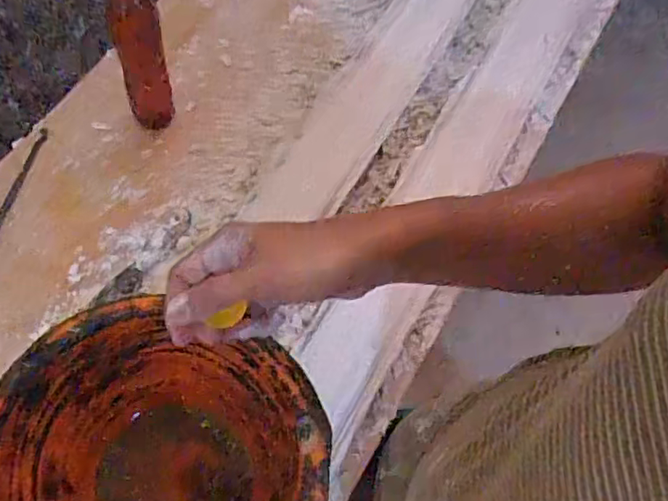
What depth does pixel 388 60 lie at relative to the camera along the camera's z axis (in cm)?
83.3

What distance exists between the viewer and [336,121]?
2.547ft

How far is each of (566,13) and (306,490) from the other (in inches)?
32.98

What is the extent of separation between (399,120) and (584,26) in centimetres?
36.7

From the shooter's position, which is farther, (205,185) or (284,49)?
(284,49)

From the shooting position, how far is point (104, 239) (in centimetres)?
70.2

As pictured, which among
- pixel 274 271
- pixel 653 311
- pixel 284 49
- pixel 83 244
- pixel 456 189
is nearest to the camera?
pixel 653 311

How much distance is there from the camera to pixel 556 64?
35.55 inches

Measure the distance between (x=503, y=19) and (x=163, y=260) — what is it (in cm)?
60.2

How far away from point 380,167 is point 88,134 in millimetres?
391

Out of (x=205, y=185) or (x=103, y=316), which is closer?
(x=103, y=316)

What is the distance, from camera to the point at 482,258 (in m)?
0.402

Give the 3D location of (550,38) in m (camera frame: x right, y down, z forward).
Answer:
(0.306, -0.305, 0.917)

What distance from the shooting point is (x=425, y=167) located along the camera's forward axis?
76.4cm

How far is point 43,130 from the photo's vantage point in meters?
0.749

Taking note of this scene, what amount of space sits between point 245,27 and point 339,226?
2.034 feet

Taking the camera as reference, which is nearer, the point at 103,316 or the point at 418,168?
the point at 103,316

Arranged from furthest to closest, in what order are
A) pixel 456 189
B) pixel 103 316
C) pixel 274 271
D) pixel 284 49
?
pixel 284 49 > pixel 456 189 > pixel 103 316 > pixel 274 271

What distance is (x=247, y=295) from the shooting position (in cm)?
34.7

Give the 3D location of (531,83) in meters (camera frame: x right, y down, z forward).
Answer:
(0.269, -0.232, 0.878)

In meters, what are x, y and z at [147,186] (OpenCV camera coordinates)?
(-0.246, -0.084, 0.738)

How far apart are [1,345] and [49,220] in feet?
0.564

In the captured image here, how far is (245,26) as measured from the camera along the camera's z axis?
2.877ft
